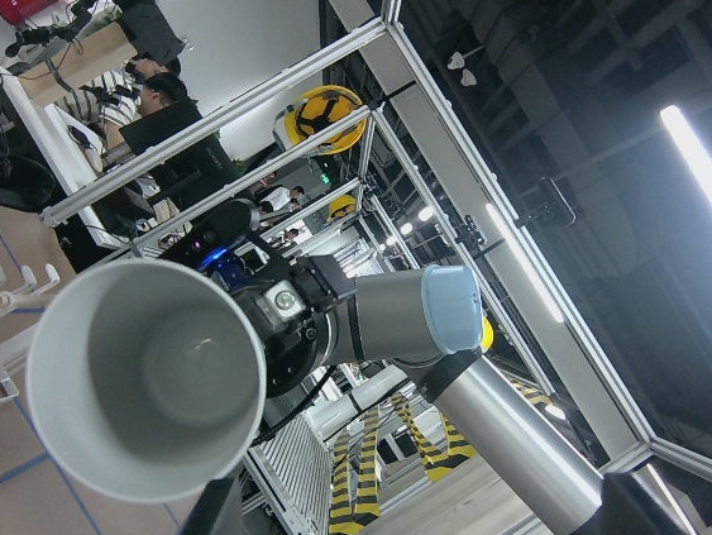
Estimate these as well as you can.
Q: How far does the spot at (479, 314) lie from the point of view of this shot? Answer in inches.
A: 18.8 in
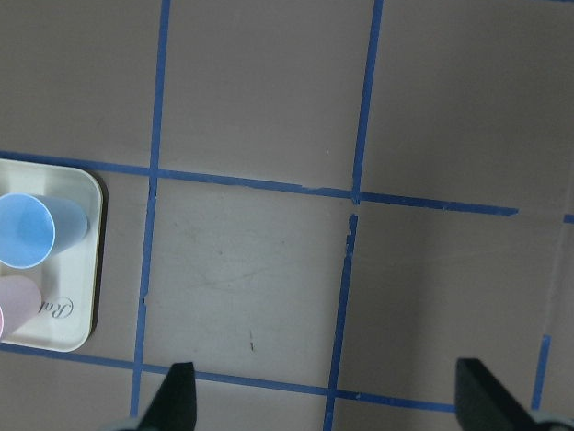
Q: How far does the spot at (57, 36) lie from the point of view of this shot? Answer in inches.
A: 19.7 in
